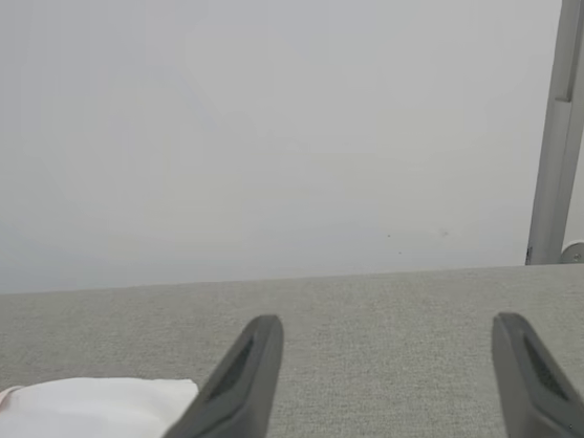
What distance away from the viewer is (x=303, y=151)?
0.561m

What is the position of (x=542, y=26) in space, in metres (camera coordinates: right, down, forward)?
(0.243, -0.188, 0.481)

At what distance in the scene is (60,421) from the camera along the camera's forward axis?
10.23 inches

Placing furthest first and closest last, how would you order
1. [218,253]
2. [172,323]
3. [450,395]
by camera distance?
[218,253]
[172,323]
[450,395]

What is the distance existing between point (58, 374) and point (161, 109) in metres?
0.287

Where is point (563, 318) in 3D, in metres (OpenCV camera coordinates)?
(0.196, 0.072, 0.351)

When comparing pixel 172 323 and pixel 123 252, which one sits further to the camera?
pixel 123 252

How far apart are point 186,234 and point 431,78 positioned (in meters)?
0.321

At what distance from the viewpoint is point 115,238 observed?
62.6 centimetres

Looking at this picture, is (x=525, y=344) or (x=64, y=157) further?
(x=64, y=157)

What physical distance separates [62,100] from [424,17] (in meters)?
0.361

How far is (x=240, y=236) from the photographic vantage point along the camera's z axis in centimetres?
61.5

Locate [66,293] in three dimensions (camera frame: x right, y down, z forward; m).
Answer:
(-0.186, 0.064, 0.464)

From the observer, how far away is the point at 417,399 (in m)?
0.294

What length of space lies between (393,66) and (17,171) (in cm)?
40.6

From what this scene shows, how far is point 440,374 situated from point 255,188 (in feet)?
1.085

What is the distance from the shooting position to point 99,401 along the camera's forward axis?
271 mm

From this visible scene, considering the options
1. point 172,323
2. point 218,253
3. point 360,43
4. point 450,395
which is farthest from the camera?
point 218,253

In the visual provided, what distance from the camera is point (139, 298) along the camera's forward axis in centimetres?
44.0

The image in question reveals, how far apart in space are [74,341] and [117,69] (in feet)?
0.886

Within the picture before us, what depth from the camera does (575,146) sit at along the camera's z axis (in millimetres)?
601

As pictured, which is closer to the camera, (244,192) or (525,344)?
(525,344)

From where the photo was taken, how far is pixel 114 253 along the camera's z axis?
63.4 cm
